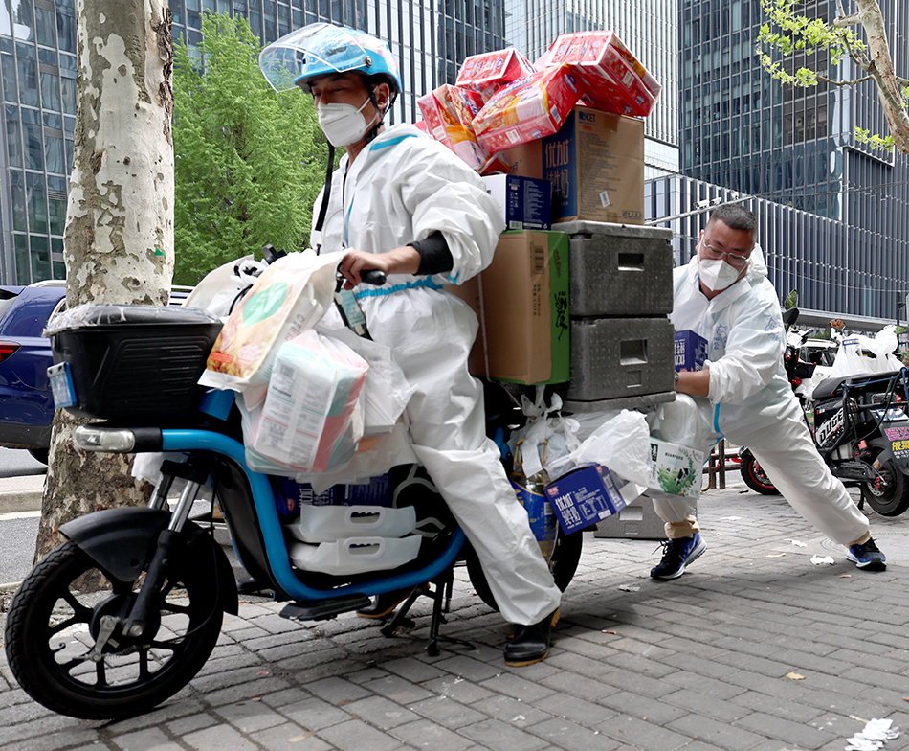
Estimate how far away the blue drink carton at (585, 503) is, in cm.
330.7
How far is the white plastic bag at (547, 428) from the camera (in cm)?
346.3
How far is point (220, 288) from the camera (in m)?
3.166
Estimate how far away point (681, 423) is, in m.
3.805
